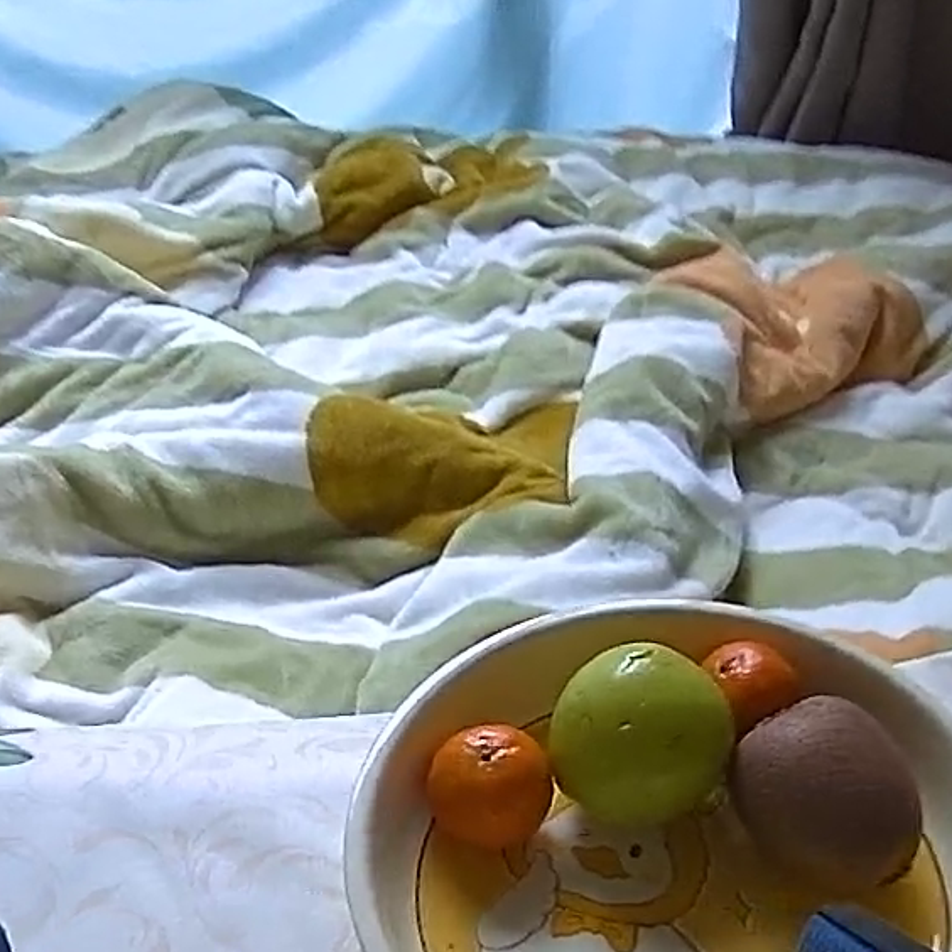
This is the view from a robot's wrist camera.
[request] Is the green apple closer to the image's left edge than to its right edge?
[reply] no
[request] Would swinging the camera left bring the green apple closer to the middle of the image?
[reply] no
